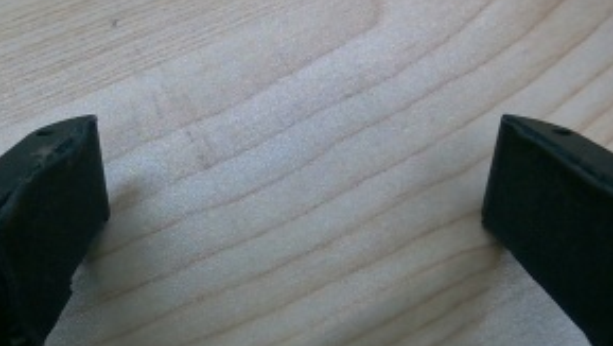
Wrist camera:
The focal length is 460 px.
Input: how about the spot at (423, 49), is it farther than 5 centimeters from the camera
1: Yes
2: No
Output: 1
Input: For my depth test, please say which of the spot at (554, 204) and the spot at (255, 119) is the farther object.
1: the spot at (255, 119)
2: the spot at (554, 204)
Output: 1
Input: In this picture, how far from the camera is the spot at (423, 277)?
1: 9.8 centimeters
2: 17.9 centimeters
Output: 1
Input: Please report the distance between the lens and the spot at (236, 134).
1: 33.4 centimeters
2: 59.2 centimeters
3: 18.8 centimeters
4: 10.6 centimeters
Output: 4
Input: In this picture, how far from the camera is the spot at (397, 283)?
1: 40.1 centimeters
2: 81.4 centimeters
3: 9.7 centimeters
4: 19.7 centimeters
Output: 3
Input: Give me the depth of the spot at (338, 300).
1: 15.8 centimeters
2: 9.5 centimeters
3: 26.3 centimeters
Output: 2
